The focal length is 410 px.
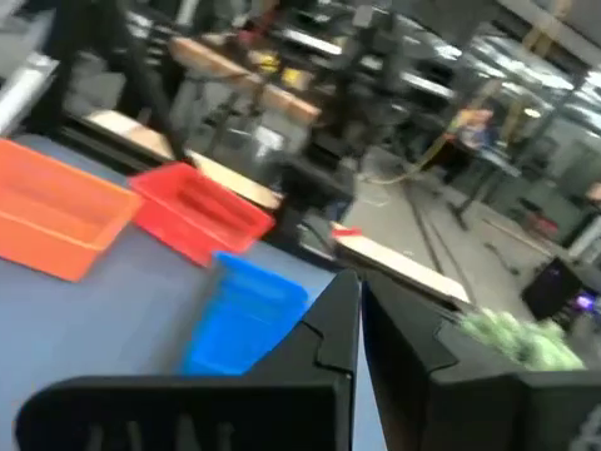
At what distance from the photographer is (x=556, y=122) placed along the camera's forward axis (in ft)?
12.672

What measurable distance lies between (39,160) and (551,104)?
4482mm

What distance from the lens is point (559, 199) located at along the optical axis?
4.142 m

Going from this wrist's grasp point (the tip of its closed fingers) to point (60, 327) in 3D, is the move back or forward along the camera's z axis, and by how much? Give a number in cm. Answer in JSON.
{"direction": "forward", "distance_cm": 25.1}

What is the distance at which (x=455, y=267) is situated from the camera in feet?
10.752

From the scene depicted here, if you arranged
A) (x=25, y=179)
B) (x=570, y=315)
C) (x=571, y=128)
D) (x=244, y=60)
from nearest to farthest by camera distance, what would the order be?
(x=25, y=179), (x=244, y=60), (x=570, y=315), (x=571, y=128)

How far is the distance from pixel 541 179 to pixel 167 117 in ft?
14.705

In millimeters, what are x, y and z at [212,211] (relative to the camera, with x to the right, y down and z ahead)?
(-123, -20, 587)

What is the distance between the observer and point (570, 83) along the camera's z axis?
12.112ft

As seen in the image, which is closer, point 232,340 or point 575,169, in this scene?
point 232,340

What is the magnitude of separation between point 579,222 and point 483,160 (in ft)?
4.017

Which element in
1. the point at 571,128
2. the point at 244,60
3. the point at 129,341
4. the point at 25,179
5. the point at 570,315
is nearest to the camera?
the point at 129,341

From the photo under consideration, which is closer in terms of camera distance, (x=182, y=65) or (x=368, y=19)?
(x=368, y=19)

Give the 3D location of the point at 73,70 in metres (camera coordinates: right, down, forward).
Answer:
(-0.299, -0.205, 0.559)

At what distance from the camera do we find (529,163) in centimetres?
409.0

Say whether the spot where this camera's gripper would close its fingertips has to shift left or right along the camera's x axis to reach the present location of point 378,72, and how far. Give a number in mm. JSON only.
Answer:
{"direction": "right", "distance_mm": 57}

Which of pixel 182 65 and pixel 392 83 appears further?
pixel 182 65

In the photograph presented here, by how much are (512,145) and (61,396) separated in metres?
4.679

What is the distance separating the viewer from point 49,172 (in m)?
0.454

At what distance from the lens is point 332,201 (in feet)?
1.978

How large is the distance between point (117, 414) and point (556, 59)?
4638 mm

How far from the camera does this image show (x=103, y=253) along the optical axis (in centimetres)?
45.5

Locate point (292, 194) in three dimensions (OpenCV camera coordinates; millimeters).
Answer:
(-11, -45, 605)

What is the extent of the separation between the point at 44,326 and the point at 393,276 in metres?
0.515

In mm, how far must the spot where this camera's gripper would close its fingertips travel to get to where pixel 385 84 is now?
335

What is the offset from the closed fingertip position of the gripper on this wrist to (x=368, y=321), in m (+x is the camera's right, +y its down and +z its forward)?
(-0.003, 0.004, -0.016)

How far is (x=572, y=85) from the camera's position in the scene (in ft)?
12.131
